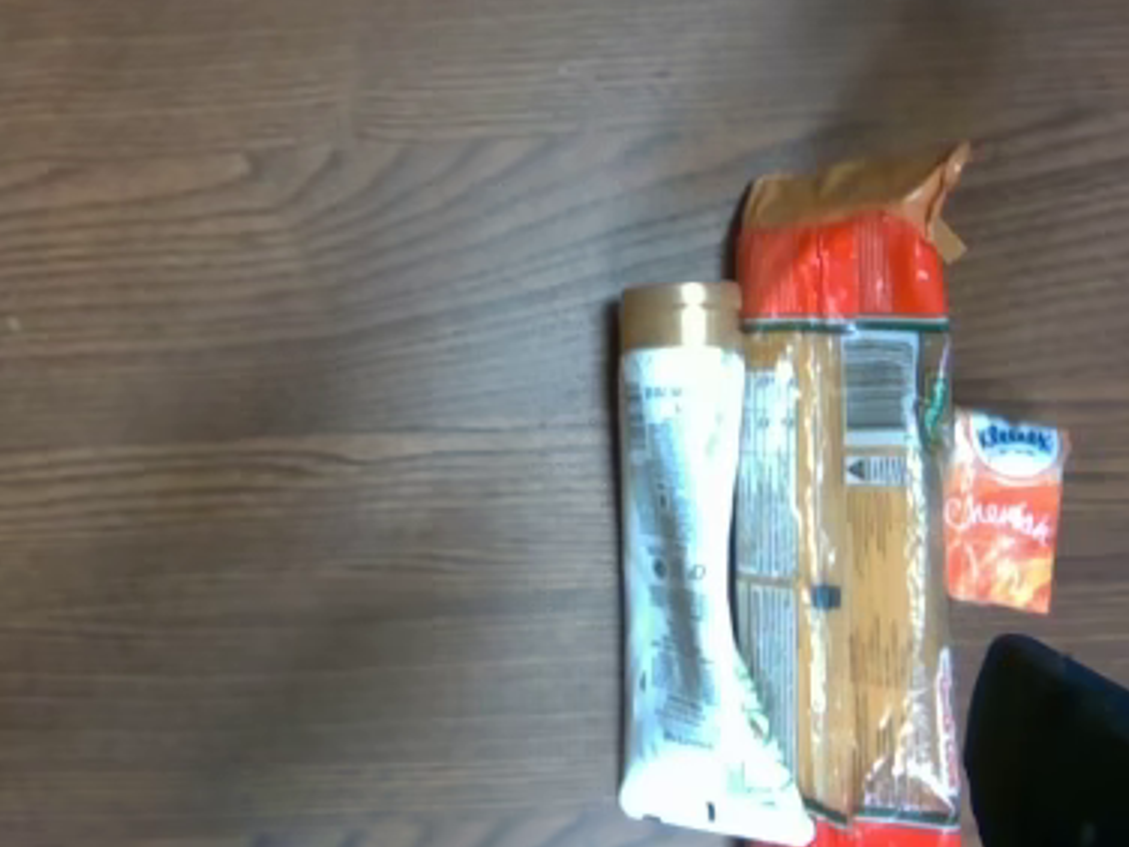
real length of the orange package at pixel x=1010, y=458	0.07 metres
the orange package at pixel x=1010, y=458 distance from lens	0.38 metres
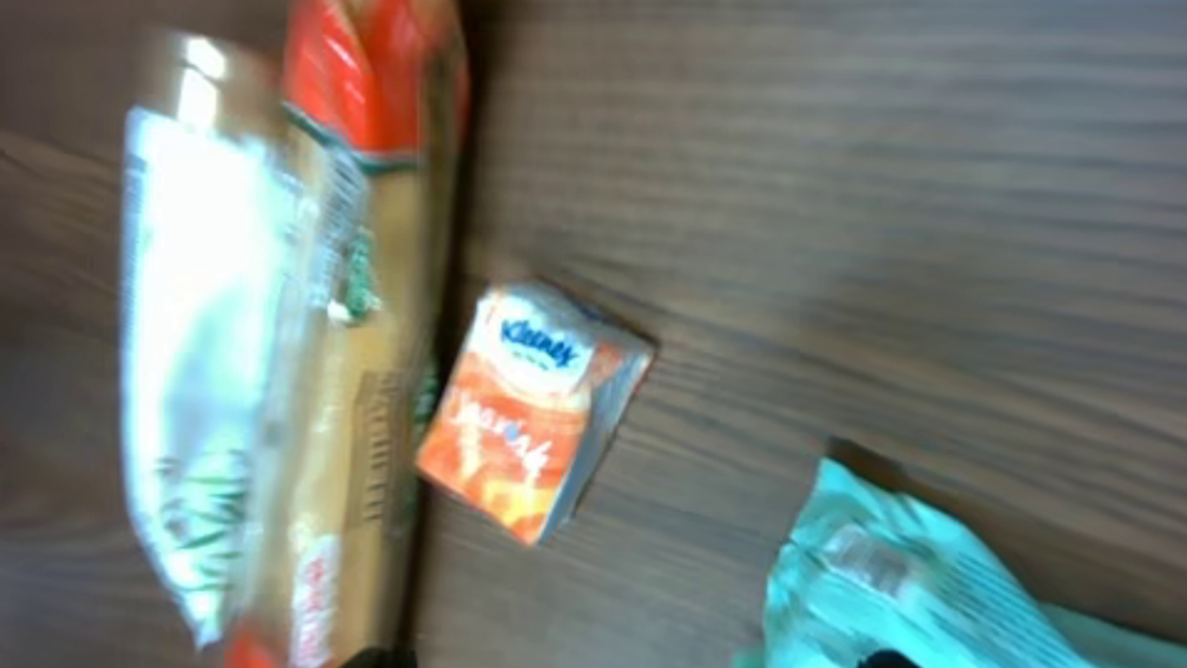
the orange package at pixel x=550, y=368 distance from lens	0.24 metres
